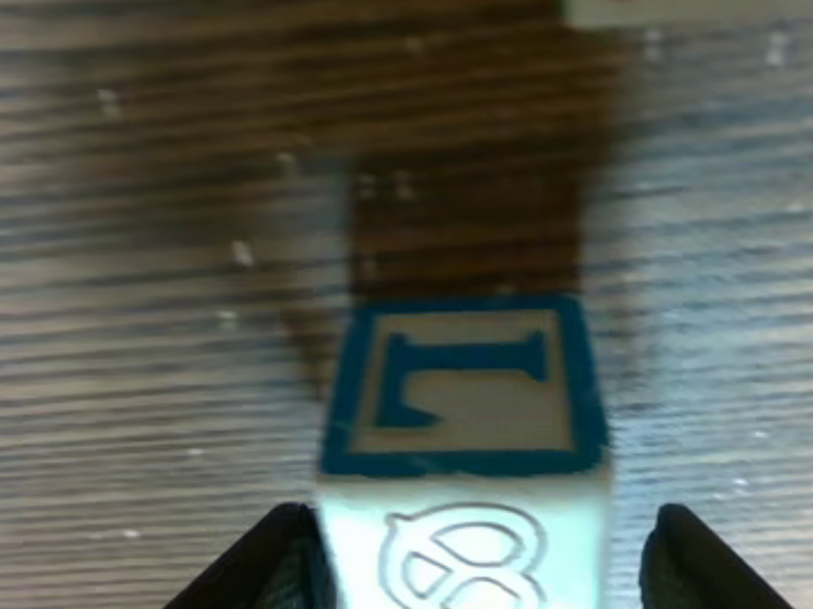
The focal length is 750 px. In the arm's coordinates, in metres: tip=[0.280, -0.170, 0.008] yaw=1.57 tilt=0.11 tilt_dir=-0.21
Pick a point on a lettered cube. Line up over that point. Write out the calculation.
Lettered cube: at (466, 456)
Spot straight below the gripper: (458, 546)
Error right in the image ≈ 0.001 m
Error up in the image ≈ 0.024 m
Image right, in the arm's axes = (cos(yaw), sin(yaw)) = (cos(1.57), sin(1.57)) = (0.001, 1.000)
Image up, in the arm's axes = (-sin(yaw), cos(yaw)) = (-1.000, 0.001)
Move = error right · image right + error up · image up = 0.001 · (0.001, 1.000) + 0.024 · (-1.000, 0.001) = (-0.024, 0.001) m
New position = tip + move = (0.280, -0.170) + (-0.024, 0.001) = (0.256, -0.169) m
Distance to move = √((-0.024)² + 0.001²) = 0.024 m
Lined up already (within 0.02 m)? 0.024 ≥ 0.02, so no
